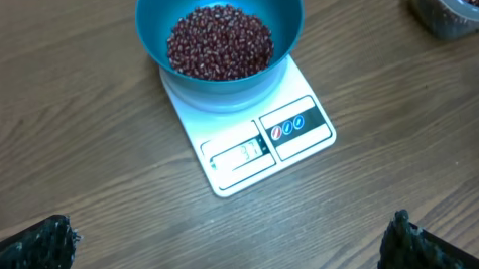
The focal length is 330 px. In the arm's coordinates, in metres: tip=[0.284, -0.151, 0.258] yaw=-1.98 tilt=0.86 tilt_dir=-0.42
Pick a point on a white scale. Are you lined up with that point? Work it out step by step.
White scale: at (255, 129)
Going straight down, the gripper lands at: (226, 251)
Offset right in the image ≈ 0.030 m
Offset up in the image ≈ 0.126 m
Image right, in the arm's axes = (cos(yaw), sin(yaw)) = (cos(-1.98), sin(-1.98)) = (-0.398, -0.917)
Image up, in the arm's axes = (-sin(yaw), cos(yaw)) = (0.917, -0.398)
Move = offset right × image right + offset up × image up = 0.030 × (-0.398, -0.917) + 0.126 × (0.917, -0.398) = (0.104, -0.078) m
Target = tip + move = (0.284, -0.151) + (0.104, -0.078) = (0.388, -0.229) m
Length of the move = √(0.104² + (-0.078)²) = 0.130 m
Lined up (within 0.02 m)? 0.130 ≥ 0.02, so no
